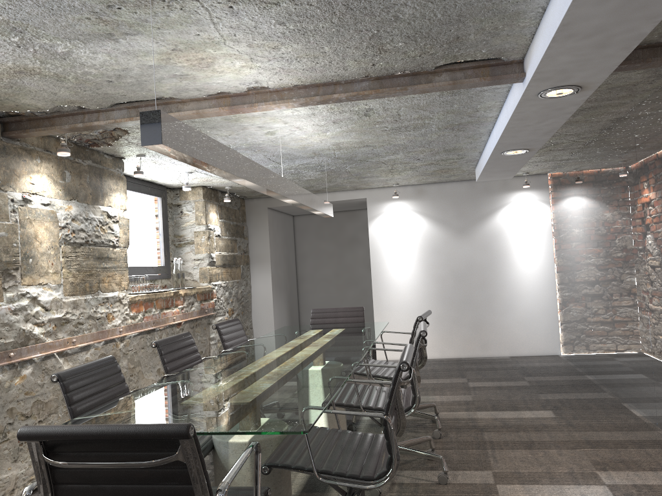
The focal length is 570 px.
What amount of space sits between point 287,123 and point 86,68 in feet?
4.71

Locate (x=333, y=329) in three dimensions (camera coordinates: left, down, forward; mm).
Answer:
(-23, 638, 4475)

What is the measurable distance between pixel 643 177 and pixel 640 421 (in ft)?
5.51

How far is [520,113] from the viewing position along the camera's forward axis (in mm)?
3294

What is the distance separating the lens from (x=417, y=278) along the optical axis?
705 cm

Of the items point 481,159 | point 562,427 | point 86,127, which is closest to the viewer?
point 86,127

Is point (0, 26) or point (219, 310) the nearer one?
point (0, 26)

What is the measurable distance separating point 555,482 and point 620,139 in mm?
2512

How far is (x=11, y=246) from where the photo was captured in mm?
3253

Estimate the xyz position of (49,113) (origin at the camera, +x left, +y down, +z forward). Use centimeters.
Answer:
(158, -76, 322)

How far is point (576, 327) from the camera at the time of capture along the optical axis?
588cm

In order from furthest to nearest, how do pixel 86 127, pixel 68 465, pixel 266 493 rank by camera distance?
pixel 86 127 → pixel 266 493 → pixel 68 465

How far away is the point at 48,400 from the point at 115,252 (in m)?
1.23

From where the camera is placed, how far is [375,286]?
7146 mm

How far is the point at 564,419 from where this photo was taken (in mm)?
4131

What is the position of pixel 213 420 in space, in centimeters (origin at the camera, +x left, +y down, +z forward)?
(39, 58, 193)

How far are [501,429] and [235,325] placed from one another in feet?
6.85

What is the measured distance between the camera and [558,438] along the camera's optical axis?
3.72m

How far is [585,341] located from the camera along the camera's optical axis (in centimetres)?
558

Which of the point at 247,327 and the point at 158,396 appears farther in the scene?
the point at 247,327

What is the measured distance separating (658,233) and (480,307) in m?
3.43

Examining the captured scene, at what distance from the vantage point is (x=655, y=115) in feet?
11.5

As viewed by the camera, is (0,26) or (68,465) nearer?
(68,465)
